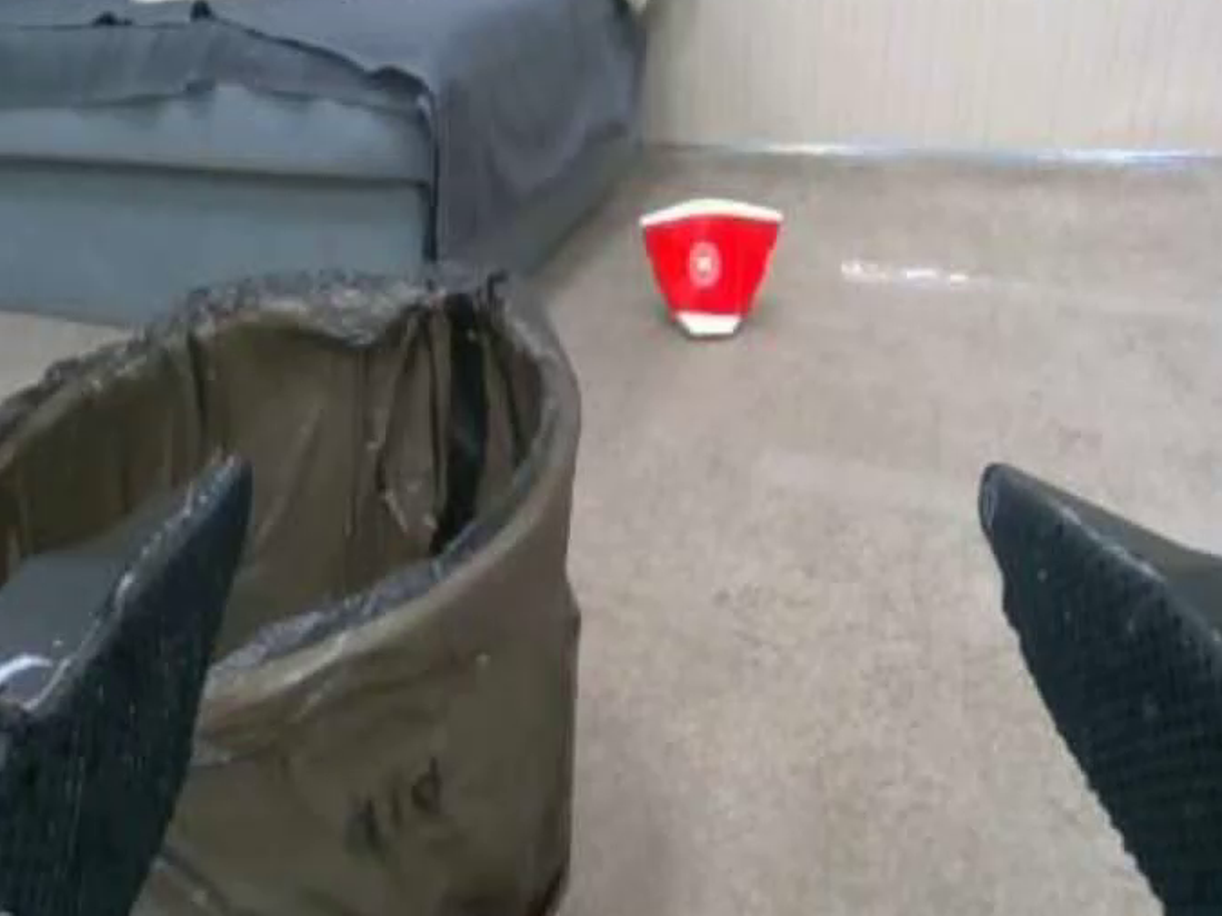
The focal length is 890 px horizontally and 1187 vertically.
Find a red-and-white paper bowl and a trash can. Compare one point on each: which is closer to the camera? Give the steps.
Red-and-white paper bowl: at (712, 243), depth ≈ 97.6 cm
Trash can: at (355, 886), depth ≈ 29.3 cm
Depths: 29.3 < 97.6
Closer to the camera: trash can
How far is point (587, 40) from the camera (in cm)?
113.6
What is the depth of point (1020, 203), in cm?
122.3
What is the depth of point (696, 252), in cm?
98.2
